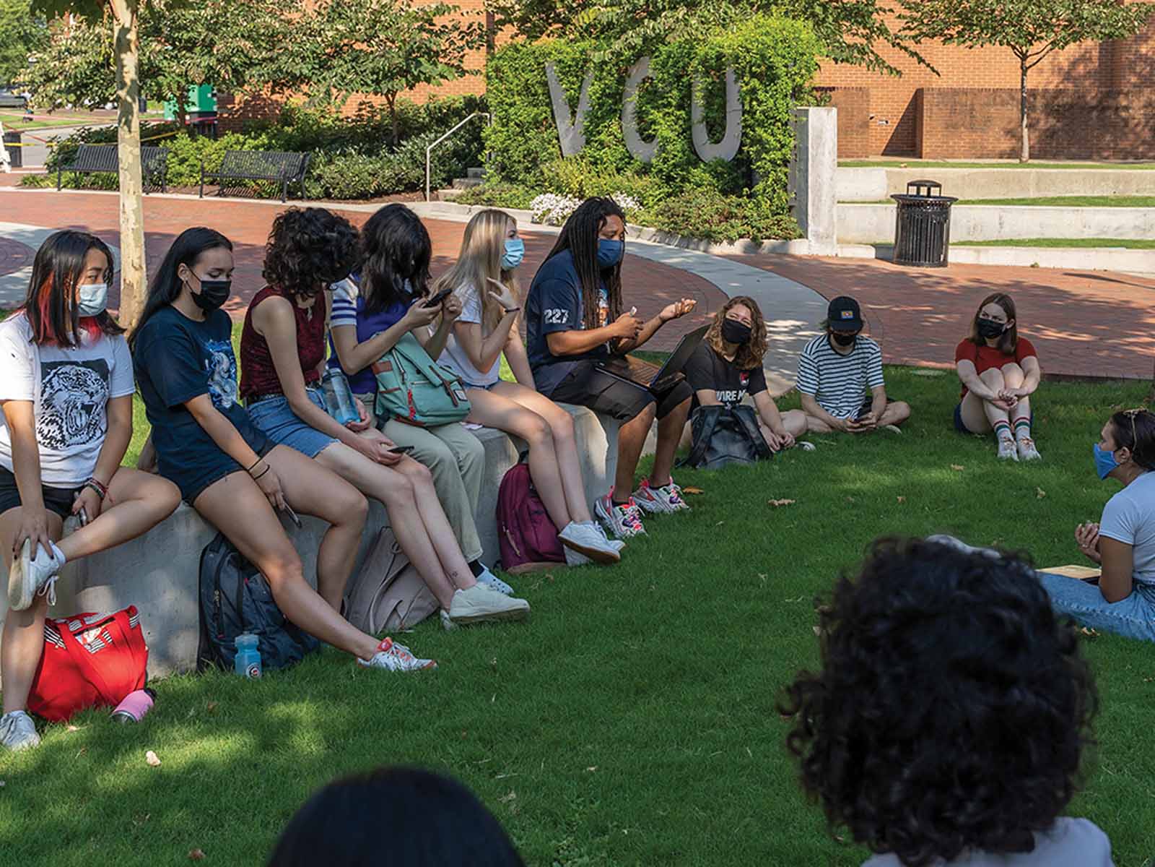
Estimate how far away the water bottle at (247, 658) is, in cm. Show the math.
Edges: (247, 632), (247, 677)
Actual size ≈ 16.8 cm
Apparent size = 677 − 632 = 45 px
Focal length ≈ 1420 px
Distance from the camera = focal length × actual size ÷ apparent size = 1420 × 16.8 ÷ 45 = 530.1 cm
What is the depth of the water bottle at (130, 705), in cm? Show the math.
Edges: (151, 689), (119, 721)
Actual size ≈ 15.3 cm
Apparent size = √((151 − 119)² + (721 − 689)²) = 45 px
Distance from the camera = focal length × actual size ÷ apparent size = 1420 × 15.3 ÷ 45 = 482.8 cm
